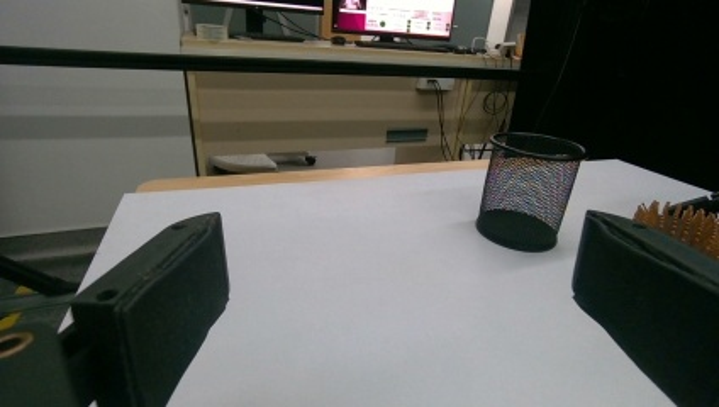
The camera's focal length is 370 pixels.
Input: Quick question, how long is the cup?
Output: 0.125m
